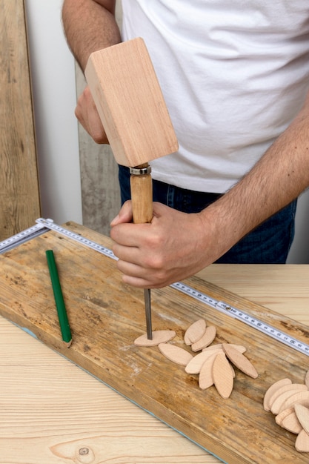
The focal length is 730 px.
Prompt: Do you think the oval wooden biscuit seen at x=222, y=376 or the blue jeans seen at x=250, y=244 is closer to the camera?
Response: The oval wooden biscuit

Prompt: From this vantage point, how far off is the green pencil seen at x=58, y=299? (in meters) Round it.
Response: 1.03 metres

Prompt: Give me the depth of the surface at x=175, y=58. (in meters) Round it.
Response: 1.13 metres

Prompt: Find the depth of the surface at x=247, y=136. (in meters) Round it.
Response: 1.16 metres

Prompt: How far into the scene is the surface at x=216, y=92, counting from the camera? (in meters) Round it.
Response: 1.12 metres

Prompt: Give me the range from the camera to the surface at x=151, y=117. (in meters) Round it.
Response: 0.82 metres

